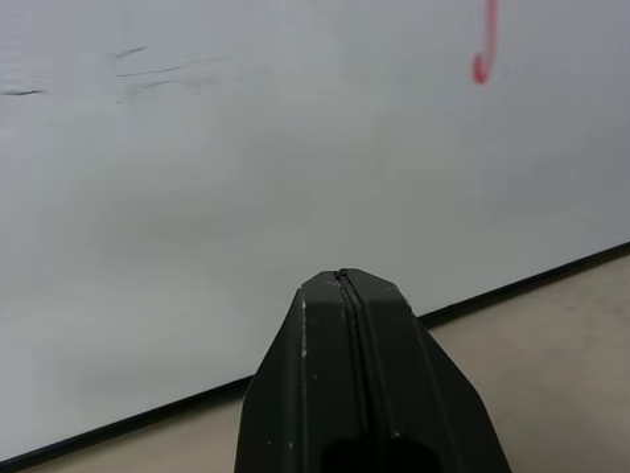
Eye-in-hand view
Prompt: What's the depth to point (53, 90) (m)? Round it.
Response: 0.11 meters

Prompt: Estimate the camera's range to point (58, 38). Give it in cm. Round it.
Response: 11 centimeters

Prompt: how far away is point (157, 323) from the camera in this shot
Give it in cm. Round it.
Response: 14 centimeters

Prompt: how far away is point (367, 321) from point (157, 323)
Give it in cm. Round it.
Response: 8 centimeters

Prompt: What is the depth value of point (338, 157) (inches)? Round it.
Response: 6 inches

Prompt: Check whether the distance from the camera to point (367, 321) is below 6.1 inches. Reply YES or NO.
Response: YES

